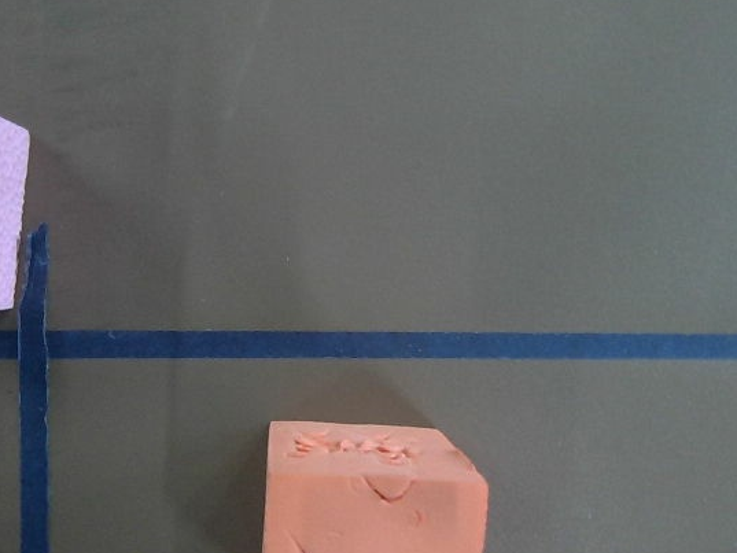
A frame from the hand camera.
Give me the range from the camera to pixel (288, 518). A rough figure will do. 7 inches
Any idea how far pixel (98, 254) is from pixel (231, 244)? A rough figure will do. 2 inches
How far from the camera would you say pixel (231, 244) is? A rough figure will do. 9 inches
